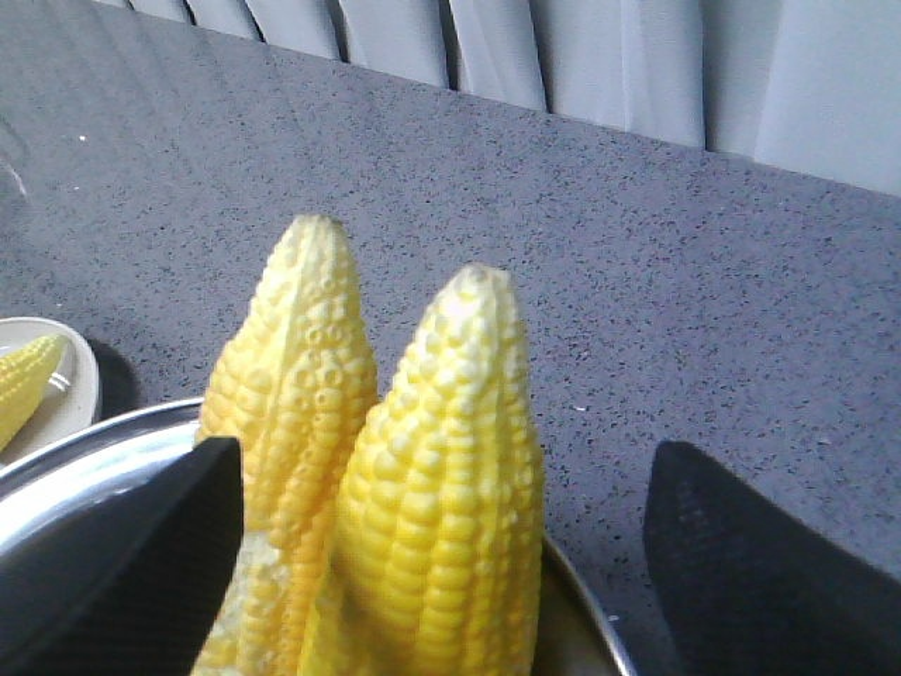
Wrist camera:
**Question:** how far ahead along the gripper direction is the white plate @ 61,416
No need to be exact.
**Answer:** about 246 millimetres

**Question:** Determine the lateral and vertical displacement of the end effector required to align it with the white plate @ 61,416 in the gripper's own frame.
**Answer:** 213 millimetres to the left and 122 millimetres down

